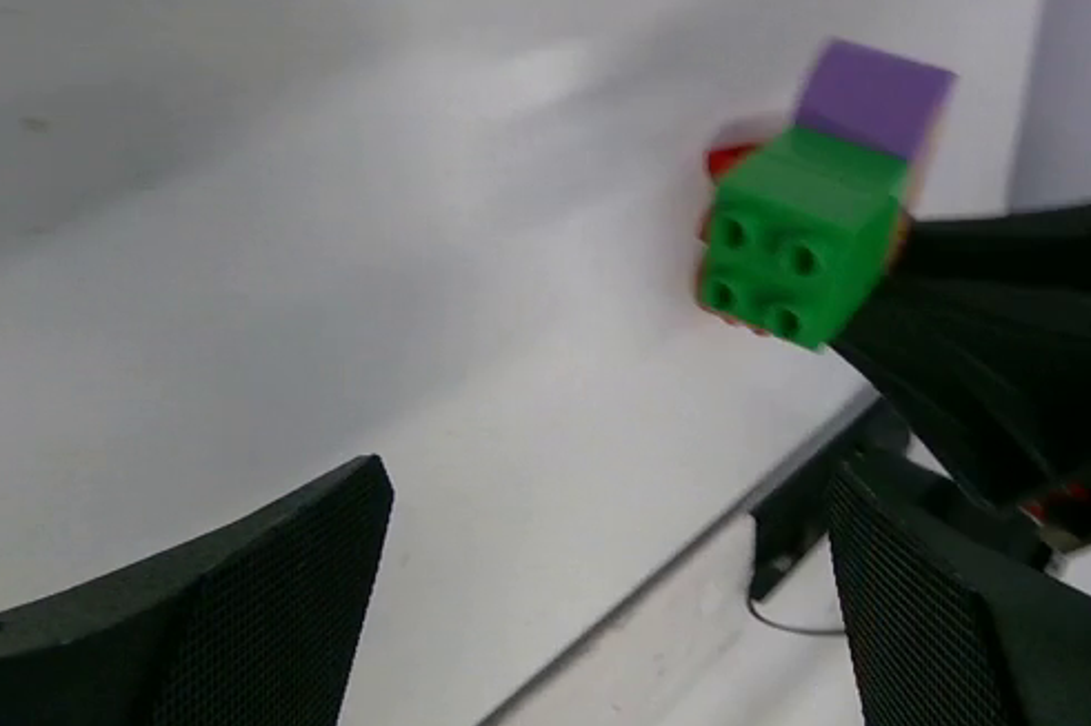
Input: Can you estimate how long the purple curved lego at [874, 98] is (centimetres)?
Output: 3.0 cm
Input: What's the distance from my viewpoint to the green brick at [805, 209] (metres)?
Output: 0.177 m
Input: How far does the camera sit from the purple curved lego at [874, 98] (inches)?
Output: 7.9 in
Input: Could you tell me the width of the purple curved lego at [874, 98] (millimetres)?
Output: 22 mm
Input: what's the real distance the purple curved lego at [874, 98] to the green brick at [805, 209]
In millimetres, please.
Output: 43 mm
